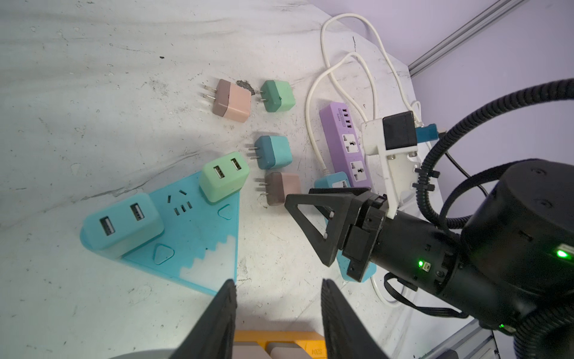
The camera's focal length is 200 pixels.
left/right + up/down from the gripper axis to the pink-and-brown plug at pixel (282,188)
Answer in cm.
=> 0.2 cm to the right, 5.0 cm down
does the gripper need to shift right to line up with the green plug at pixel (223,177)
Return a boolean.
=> false
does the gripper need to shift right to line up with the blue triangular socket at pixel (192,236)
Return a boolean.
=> false
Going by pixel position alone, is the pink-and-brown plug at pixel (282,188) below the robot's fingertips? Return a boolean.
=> false
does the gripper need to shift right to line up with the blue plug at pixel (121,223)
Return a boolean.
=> false
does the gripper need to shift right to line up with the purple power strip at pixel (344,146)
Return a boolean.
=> true
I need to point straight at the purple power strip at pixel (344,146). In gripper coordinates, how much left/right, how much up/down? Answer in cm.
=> 11.4 cm to the right, 2.9 cm down
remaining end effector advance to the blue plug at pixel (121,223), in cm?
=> about 5.1 cm
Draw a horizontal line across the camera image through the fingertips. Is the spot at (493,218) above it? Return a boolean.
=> true
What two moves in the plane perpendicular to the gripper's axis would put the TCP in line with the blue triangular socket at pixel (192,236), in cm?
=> 8.6 cm to the left, 4.8 cm down
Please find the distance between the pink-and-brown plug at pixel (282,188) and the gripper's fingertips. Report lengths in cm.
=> about 18.6 cm
